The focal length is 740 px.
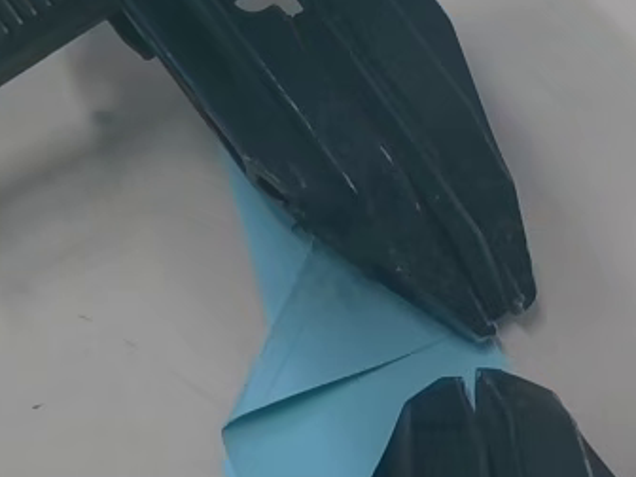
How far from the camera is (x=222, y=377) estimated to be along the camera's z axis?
0.11 meters

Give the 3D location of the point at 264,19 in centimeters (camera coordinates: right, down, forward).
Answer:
(-0.7, -2.9, 10.5)

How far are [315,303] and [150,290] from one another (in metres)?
0.03

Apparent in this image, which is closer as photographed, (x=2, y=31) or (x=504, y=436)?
(x=504, y=436)

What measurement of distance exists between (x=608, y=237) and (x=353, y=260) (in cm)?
4.3

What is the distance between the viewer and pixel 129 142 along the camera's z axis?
0.460 ft

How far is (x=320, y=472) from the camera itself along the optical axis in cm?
9.6

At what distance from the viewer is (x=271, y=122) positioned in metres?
0.10

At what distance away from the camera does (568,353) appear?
0.10 meters

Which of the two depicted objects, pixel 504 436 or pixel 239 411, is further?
pixel 239 411

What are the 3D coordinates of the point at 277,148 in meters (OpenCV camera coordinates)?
(-0.005, -0.011, 0.100)

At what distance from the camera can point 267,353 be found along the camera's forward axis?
4.33 inches

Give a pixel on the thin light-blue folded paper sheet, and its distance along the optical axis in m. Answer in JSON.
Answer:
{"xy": [303, 436], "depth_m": 0.100}

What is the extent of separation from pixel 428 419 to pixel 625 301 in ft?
0.15

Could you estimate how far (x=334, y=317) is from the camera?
111mm

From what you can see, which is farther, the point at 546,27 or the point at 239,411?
the point at 546,27

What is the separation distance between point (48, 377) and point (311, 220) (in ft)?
0.16

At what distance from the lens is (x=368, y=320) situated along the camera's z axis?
109 millimetres
